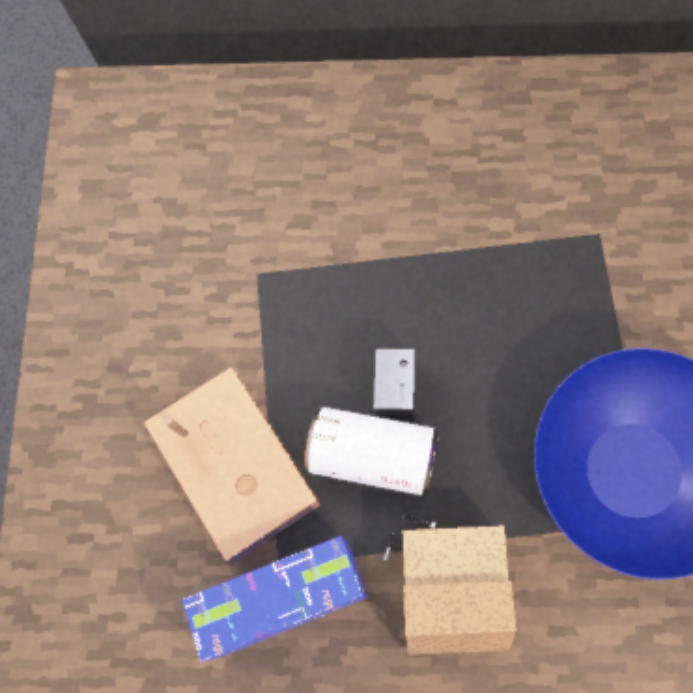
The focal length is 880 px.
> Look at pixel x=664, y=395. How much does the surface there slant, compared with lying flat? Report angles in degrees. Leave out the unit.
40
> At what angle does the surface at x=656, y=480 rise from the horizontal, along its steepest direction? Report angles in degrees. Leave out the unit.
0
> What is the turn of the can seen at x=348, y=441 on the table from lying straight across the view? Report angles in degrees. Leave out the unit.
12
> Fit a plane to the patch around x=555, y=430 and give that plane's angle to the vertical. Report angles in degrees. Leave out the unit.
43
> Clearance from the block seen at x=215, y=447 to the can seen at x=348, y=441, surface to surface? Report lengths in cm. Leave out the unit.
0.8
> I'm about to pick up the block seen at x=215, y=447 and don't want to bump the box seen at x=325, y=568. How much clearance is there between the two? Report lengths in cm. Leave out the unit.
2.3
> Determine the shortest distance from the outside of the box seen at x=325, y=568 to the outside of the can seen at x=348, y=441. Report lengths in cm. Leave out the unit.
5.6
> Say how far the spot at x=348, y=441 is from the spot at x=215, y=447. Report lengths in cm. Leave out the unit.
14.0
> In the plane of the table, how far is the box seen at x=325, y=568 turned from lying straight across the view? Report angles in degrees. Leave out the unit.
21
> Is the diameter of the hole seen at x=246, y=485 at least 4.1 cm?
no
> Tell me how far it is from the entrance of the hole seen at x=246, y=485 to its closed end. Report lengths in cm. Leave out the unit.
0.7
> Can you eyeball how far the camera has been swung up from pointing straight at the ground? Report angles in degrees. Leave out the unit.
17
